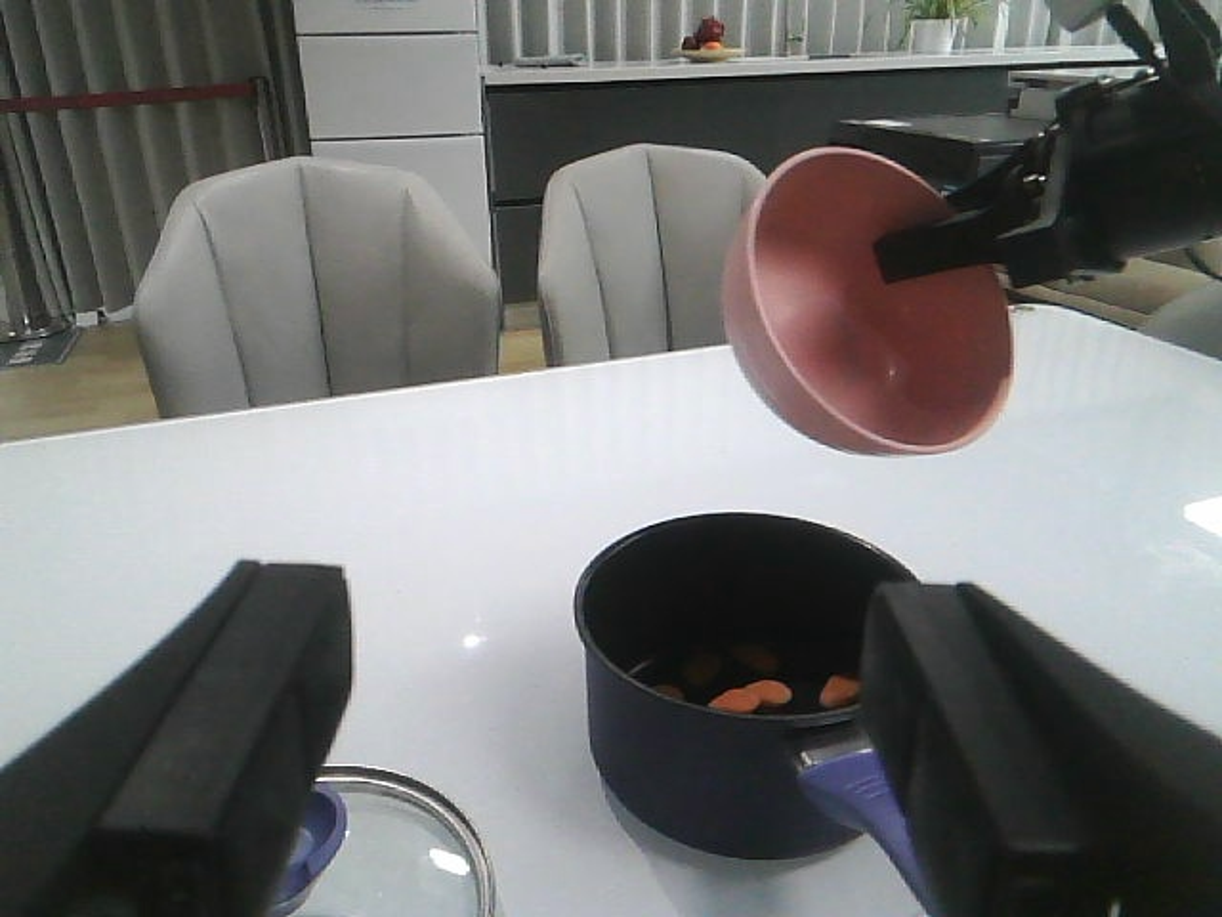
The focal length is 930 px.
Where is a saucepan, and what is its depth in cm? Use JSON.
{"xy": [711, 606], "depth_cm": 53.7}
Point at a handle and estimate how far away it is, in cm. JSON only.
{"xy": [846, 784], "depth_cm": 34.3}
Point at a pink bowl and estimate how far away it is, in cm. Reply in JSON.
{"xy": [871, 363], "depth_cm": 42.5}
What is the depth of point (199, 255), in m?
1.273
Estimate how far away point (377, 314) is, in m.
1.385
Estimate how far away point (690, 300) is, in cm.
151.5
